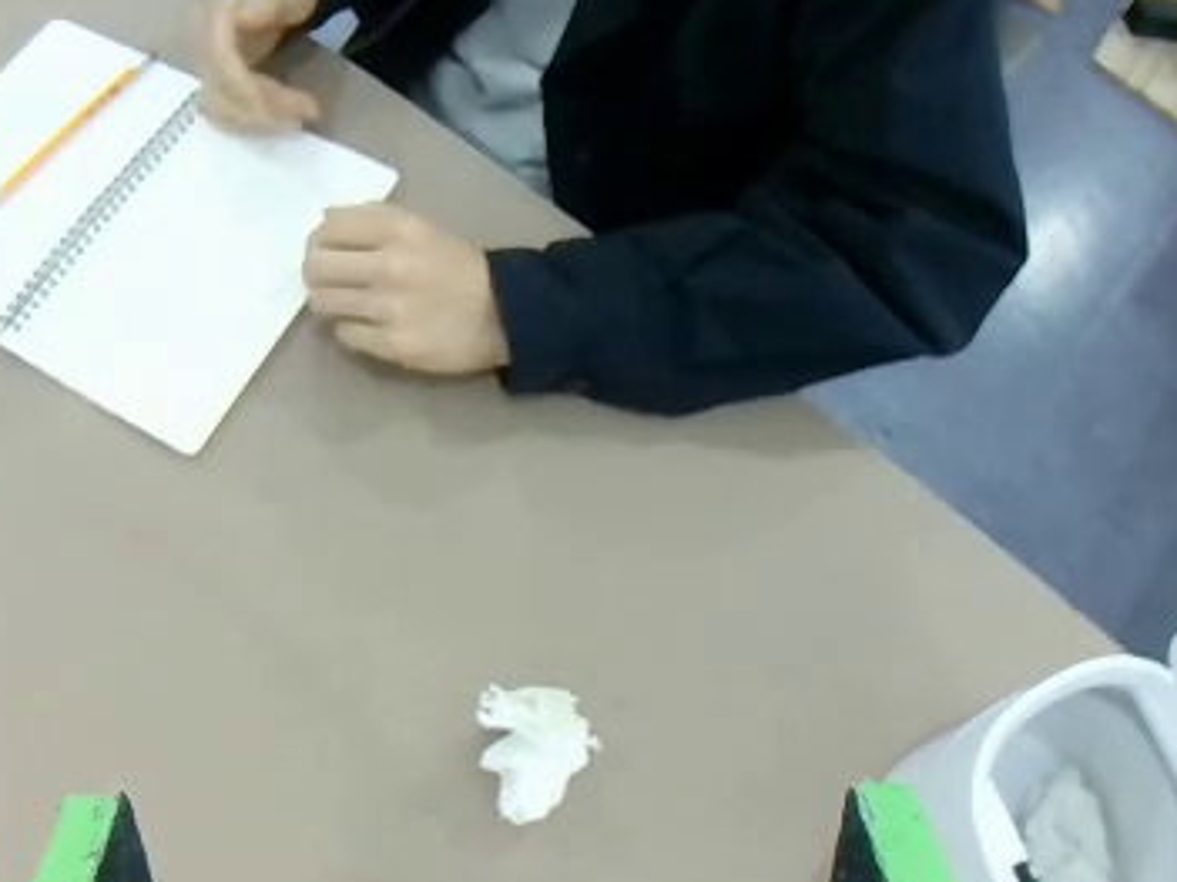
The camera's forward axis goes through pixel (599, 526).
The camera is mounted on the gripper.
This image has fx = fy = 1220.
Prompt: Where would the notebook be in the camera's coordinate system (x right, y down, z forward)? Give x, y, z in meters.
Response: (-0.261, -0.150, 0.653)

